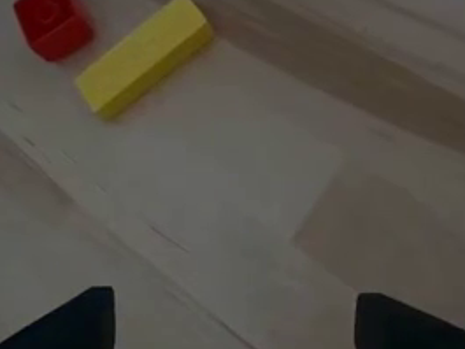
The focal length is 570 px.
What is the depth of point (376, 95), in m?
0.255
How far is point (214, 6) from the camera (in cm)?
29.2
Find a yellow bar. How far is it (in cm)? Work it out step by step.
Pixel: (172, 34)
Edges: (88, 102), (201, 12)
Apparent span = √((201 − 88)² + (102 − 12)²) = 144 px
True span ≈ 7.1 cm
Distance = focal length × true span ÷ apparent span = 570 × 7.1 ÷ 144 = 28.1 cm
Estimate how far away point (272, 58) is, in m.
0.275
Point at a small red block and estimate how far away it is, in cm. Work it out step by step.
Pixel: (51, 14)
Edges: (24, 38), (81, 2)
Apparent span = √((81 − 24)² + (38 − 2)²) = 67 px
True span ≈ 3.6 cm
Distance = focal length × true span ÷ apparent span = 570 × 3.6 ÷ 67 = 30.6 cm
